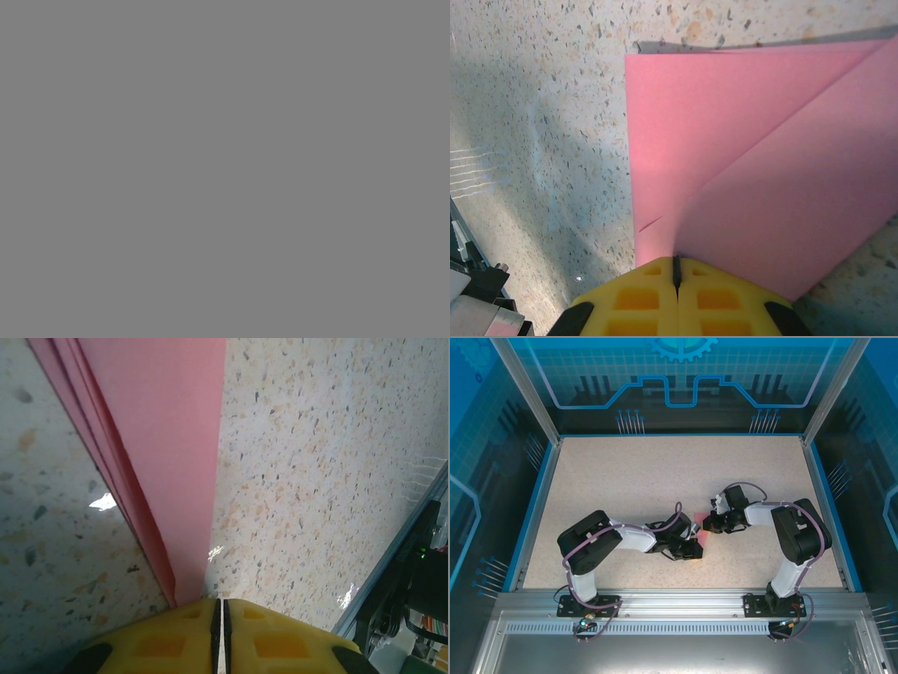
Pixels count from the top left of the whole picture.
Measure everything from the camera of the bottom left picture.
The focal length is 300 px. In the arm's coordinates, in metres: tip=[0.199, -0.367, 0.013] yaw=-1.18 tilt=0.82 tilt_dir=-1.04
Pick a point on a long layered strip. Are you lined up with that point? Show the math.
Long layered strip: pixel (164, 434)
Going straight down, the gripper lands at: (212, 607)
Gap right in the image ≈ -0.014 m
Gap up in the image ≈ 0.055 m
Image right, in the arm's axes = (cos(yaw), sin(yaw)) = (cos(-1.18), sin(-1.18)) = (0.381, -0.925)
Image up, in the arm's axes = (-sin(yaw), cos(yaw)) = (0.925, 0.381)
Move = gap right * image right + gap up * image up = -0.014 * (0.381, -0.925) + 0.055 * (0.925, 0.381) = (0.046, 0.034) m
New position = tip + move = (0.199, -0.367) + (0.046, 0.034) = (0.245, -0.333) m
Distance to move = sqrt(0.046^2 + 0.034^2) = 0.057 m
Lined up (within 0.02 m)? 0.057 >= 0.02, so no
